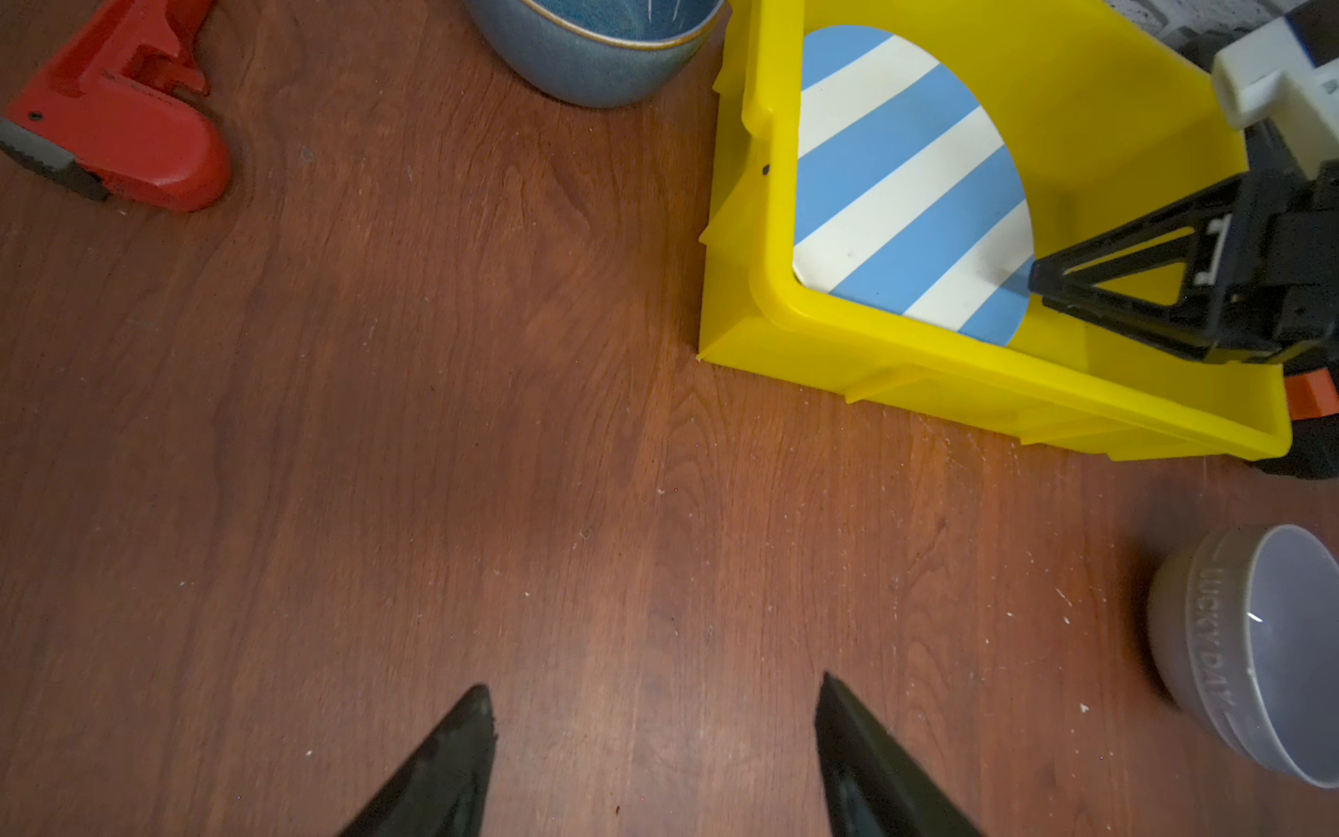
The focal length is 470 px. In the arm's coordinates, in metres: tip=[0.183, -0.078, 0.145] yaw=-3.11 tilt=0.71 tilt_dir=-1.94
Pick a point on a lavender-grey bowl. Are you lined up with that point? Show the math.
Lavender-grey bowl: pixel (597, 54)
Where the gripper would land if it went straight down: (559, 604)
Gap right in the image ≈ 0.001 m
Gap up in the image ≈ 0.226 m
Image right, in the arm's axes = (cos(yaw), sin(yaw)) = (cos(-3.11), sin(-3.11)) = (-1.000, -0.032)
Image up, in the arm's axes = (-sin(yaw), cos(yaw)) = (0.032, -1.000)
Move = gap right × image right + gap up × image up = 0.001 × (-1.000, -0.032) + 0.226 × (0.032, -1.000) = (0.006, -0.226) m
Goal = tip + move = (0.183, -0.078) + (0.006, -0.226) = (0.189, -0.304) m
Length of the move = √(0.006² + (-0.226)²) = 0.226 m
Lined up (within 0.02 m)? 0.226 ≥ 0.02, so no
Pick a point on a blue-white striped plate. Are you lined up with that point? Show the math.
Blue-white striped plate: pixel (913, 224)
Where the gripper would land if it went straight down: (559, 604)
Gap right in the image ≈ 0.188 m
Gap up in the image ≈ 0.192 m
Image right, in the arm's axes = (cos(yaw), sin(yaw)) = (cos(-3.11), sin(-3.11)) = (-1.000, -0.032)
Image up, in the arm's axes = (-sin(yaw), cos(yaw)) = (0.032, -1.000)
Move = gap right × image right + gap up × image up = 0.188 × (-1.000, -0.032) + 0.192 × (0.032, -1.000) = (-0.182, -0.198) m
Goal = tip + move = (0.183, -0.078) + (-0.182, -0.198) = (0.001, -0.276) m
Length of the move = √((-0.182)² + (-0.198)²) = 0.269 m
Lined up (within 0.02 m)? 0.269 ≥ 0.02, so no
